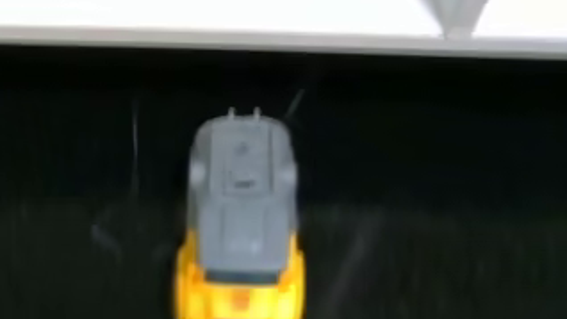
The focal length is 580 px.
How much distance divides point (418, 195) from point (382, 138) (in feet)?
0.15

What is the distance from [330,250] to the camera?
1.069 feet

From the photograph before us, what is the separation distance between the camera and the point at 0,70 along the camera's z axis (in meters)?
0.38

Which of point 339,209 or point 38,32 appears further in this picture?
point 339,209

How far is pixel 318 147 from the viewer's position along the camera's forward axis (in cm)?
36.9

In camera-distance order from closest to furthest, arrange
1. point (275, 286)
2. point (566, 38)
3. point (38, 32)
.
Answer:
point (275, 286), point (38, 32), point (566, 38)

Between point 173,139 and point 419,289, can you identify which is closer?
point 419,289

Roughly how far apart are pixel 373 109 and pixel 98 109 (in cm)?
17.9

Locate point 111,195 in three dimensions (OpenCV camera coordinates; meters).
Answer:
(-0.101, 0.021, 0.328)

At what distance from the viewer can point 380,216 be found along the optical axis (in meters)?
0.34

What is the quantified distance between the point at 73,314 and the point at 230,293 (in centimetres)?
9.3

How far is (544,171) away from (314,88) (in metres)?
0.15

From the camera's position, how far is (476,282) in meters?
0.33

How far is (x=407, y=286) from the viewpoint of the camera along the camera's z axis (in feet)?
1.04

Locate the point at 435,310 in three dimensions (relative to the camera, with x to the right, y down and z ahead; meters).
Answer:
(0.077, 0.078, 0.312)

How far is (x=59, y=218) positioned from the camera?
31.4 centimetres

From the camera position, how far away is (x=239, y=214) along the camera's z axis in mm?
246

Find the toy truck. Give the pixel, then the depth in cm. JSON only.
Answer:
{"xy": [241, 237], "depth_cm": 24.2}
